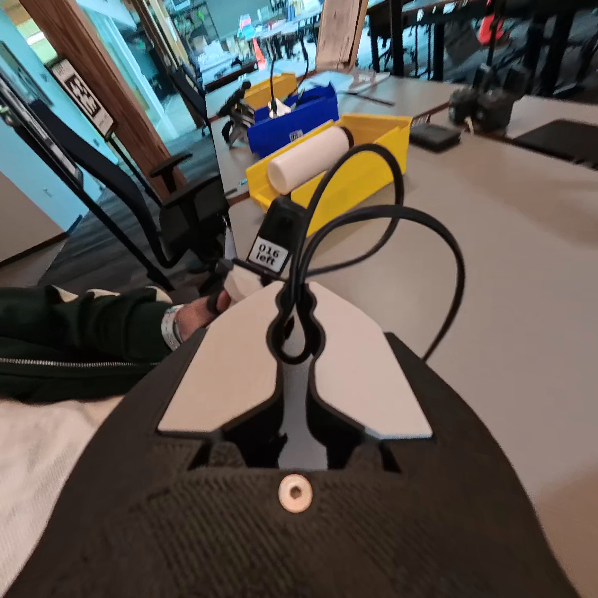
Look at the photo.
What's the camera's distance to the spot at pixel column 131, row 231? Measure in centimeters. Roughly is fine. 294
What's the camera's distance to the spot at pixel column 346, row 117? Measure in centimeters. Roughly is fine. 65
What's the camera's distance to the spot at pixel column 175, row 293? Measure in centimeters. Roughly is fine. 53
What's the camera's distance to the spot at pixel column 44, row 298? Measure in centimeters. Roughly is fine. 39
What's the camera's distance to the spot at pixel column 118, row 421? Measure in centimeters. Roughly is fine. 7
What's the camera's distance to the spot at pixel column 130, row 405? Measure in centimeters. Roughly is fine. 7
